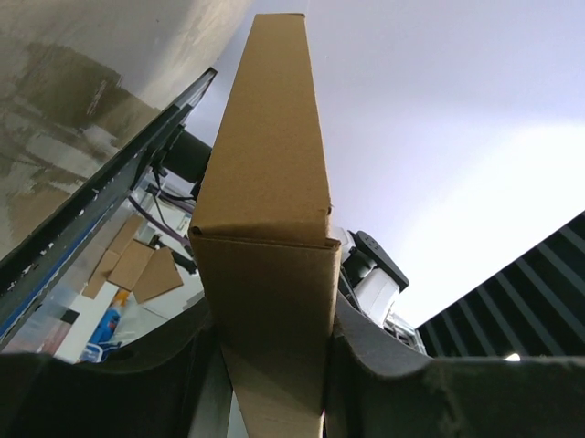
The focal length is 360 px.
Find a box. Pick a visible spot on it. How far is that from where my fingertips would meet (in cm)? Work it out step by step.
Where the fingertips would meet: pixel (278, 280), depth ≈ 14.8 cm
Box: pixel (267, 259), depth ≈ 7.7 cm
Forward = object depth - fingertip depth = 7.7 - 14.8 = -7.1 cm
Right of the fingertips ≈ 0.1 cm
Down from the fingertips ≈ -1.6 cm
Distance = sqrt(forward^2 + right^2 + down^2) = sqrt((-7.1)^2 + 0.1^2 + (-1.6)^2) = 7.3 cm
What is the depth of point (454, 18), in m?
0.667
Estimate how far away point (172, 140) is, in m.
0.484
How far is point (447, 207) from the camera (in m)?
0.894
